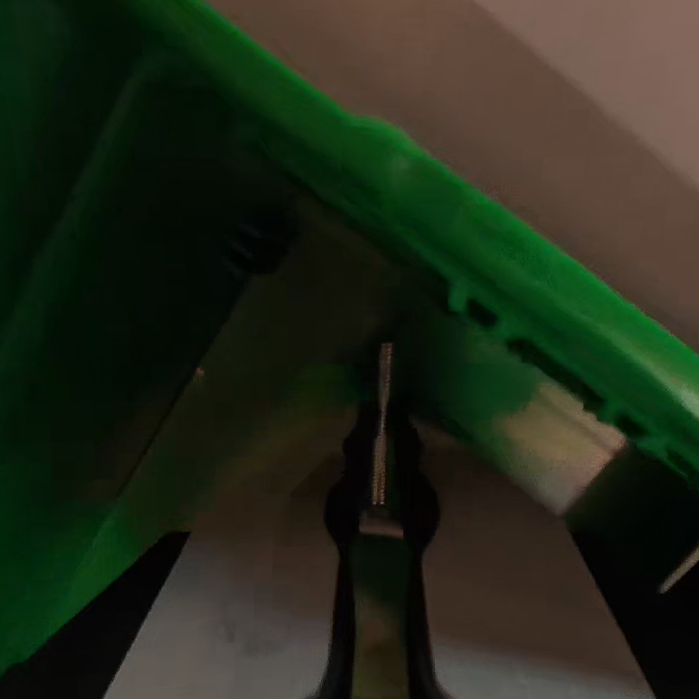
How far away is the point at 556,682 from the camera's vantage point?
6.5 cm

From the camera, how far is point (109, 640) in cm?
7.4

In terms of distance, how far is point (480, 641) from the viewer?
0.233 ft

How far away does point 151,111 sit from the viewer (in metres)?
0.079

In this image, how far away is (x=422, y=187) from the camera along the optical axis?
1.95 inches

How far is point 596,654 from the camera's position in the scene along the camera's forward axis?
0.068m

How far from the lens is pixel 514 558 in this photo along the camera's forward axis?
0.279 ft
